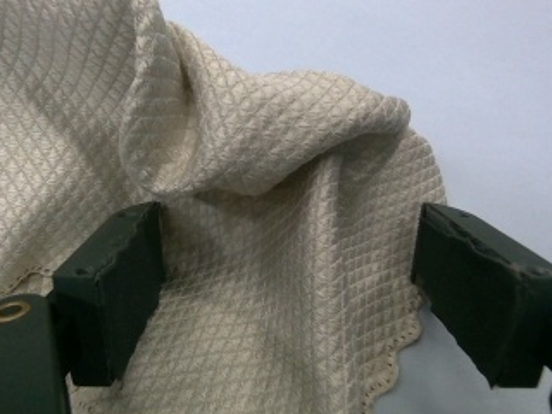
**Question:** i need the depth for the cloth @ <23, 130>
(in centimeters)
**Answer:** Approximately 9.3 cm

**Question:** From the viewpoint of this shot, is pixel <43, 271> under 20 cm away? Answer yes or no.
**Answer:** Yes

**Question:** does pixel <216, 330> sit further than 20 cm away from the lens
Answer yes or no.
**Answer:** No

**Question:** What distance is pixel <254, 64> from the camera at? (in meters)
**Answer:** Approximately 0.151 m

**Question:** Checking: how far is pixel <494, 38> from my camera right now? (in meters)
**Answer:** Approximately 0.155 m

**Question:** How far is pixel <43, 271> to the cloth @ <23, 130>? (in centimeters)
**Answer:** Approximately 3.8 cm

